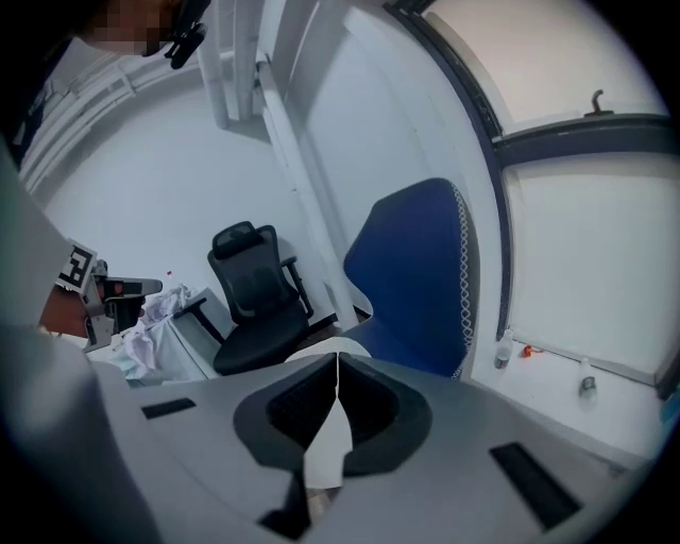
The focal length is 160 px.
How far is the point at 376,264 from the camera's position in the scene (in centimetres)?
41.7

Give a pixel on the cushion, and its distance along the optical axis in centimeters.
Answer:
(318, 347), 49.5 centimeters

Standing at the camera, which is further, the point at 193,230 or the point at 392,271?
the point at 193,230

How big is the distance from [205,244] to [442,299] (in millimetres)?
1328

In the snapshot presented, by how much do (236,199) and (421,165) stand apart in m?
1.166

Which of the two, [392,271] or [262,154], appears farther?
[262,154]

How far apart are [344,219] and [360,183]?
0.276m

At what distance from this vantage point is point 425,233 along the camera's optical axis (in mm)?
238

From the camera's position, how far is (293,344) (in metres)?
0.626

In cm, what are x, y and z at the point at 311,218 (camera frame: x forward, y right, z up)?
(77.6, -14.7, 28.2)

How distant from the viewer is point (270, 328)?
751 millimetres

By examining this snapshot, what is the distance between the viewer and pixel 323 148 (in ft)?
2.484

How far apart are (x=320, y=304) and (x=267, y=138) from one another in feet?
4.721

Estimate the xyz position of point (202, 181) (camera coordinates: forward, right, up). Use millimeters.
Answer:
(842, -998, 671)

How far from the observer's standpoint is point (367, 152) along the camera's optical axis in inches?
20.98

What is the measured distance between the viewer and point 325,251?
0.824 m

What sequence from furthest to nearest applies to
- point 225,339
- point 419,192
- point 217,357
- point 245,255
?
point 245,255 → point 225,339 → point 217,357 → point 419,192

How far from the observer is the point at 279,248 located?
1143mm
